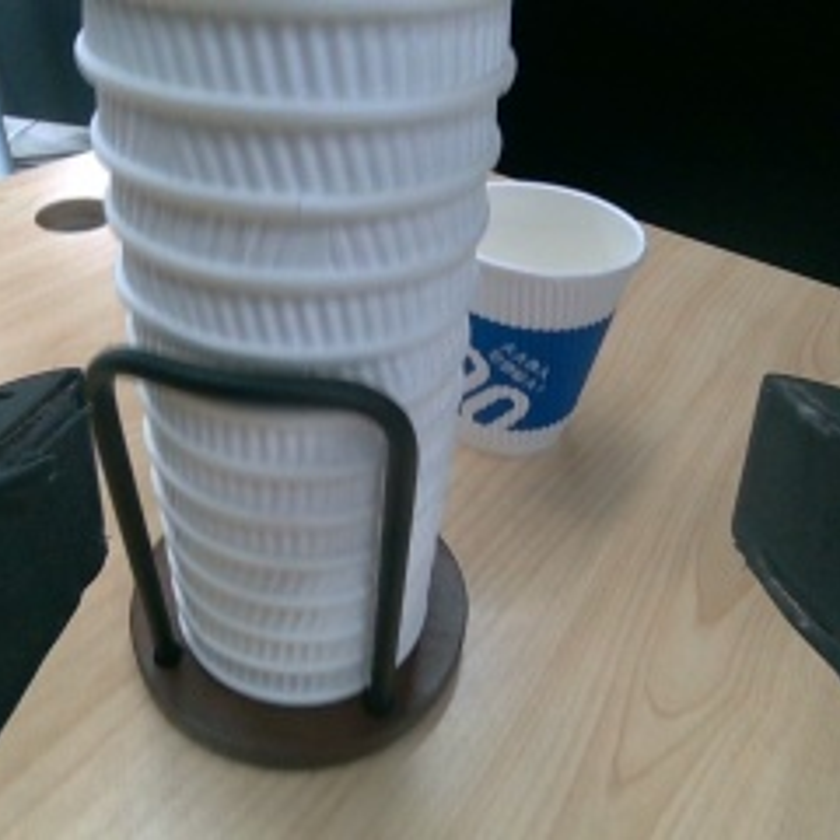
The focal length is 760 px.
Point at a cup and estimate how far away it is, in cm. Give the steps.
Pixel: (565, 243)
Edges: (527, 454), (570, 192)
Apparent size = sqrt((570 - 527)^2 + (454 - 192)^2) = 266 px
Physical size: about 10.8 cm
Depth = focal length * physical size / apparent size = 760 * 10.8 / 266 = 30.9 cm
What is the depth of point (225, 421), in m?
0.155
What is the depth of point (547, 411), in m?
0.302
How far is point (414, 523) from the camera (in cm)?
18.7
